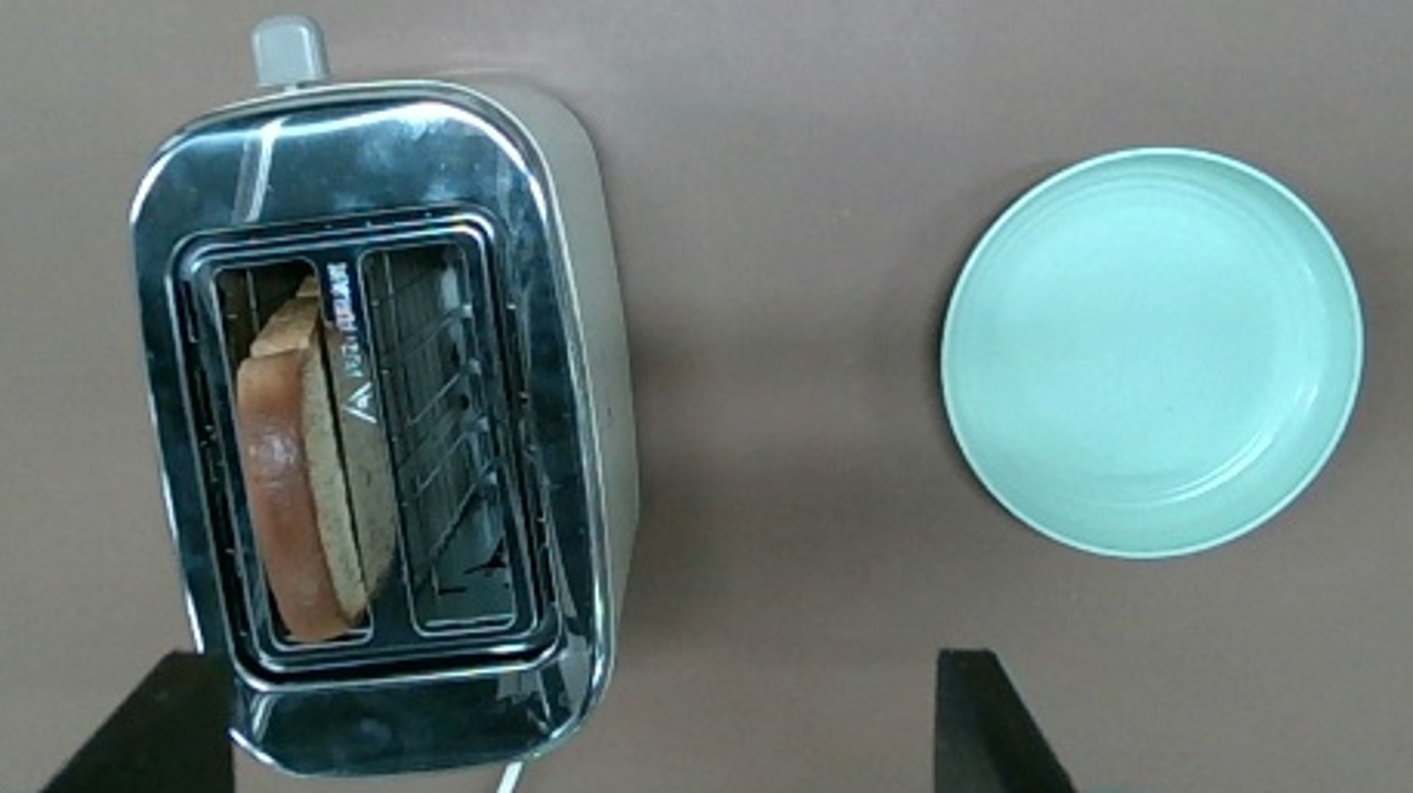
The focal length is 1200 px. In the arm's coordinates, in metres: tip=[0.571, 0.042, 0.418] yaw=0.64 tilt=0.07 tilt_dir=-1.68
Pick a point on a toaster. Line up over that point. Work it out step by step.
Toaster: pixel (430, 208)
Going straight down, the gripper lands at: (685, 228)
Error right in the picture ≈ -0.080 m
Error up in the picture ≈ 0.035 m
Picture right, in the arm's axes = (cos(yaw), sin(yaw)) = (cos(0.64), sin(0.64)) = (0.802, 0.597)
Picture up, in the arm's axes = (-sin(yaw), cos(yaw)) = (-0.597, 0.802)
Move = error right × picture right + error up × picture up = -0.080 × (0.802, 0.597) + 0.035 × (-0.597, 0.802) = (-0.085, -0.020) m
Goal = tip + move = (0.571, 0.042) + (-0.085, -0.020) = (0.486, 0.022) m
Distance to move = √((-0.085)² + (-0.020)²) = 0.087 m
Already lined up (within 0.02 m)? 0.087 ≥ 0.02, so no
